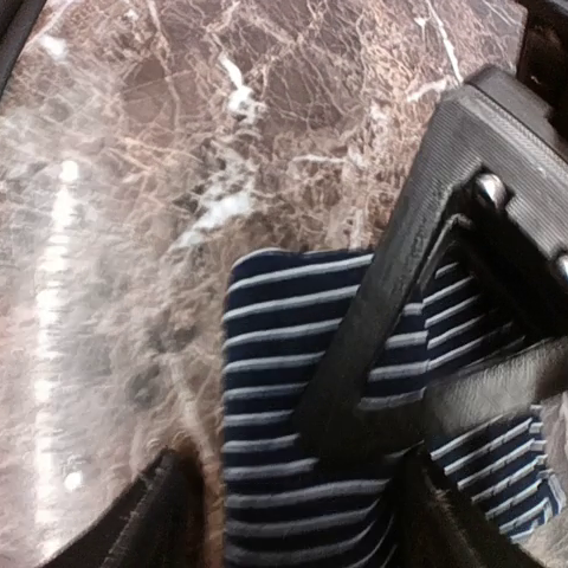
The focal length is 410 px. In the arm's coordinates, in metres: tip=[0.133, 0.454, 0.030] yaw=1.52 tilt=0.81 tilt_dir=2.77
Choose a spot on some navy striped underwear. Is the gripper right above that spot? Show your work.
Navy striped underwear: pixel (295, 514)
Where the gripper would land: (290, 489)
Offset right in the image: about -0.002 m
Offset up in the image: about -0.003 m
Image right, in the arm's axes = (cos(yaw), sin(yaw)) = (cos(1.52), sin(1.52)) = (0.051, 0.999)
Image up, in the arm's axes = (-sin(yaw), cos(yaw)) = (-0.999, 0.051)
Move = offset right * image right + offset up * image up = -0.002 * (0.051, 0.999) + (-0.003) * (-0.999, 0.051) = (0.003, -0.002) m
Goal = tip + move = (0.133, 0.454) + (0.003, -0.002) = (0.136, 0.452) m
Distance to move = sqrt(0.003^2 + (-0.002)^2) = 0.004 m
Lined up (within 0.02 m)? 0.004 < 0.02, so yes
